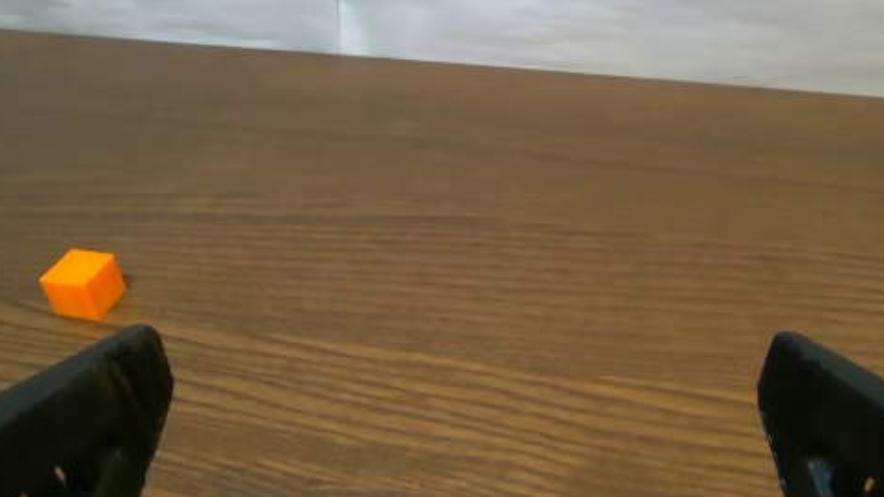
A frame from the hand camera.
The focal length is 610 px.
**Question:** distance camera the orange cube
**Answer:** Approx. 32.1 cm

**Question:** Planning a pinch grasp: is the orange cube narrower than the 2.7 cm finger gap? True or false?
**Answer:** False

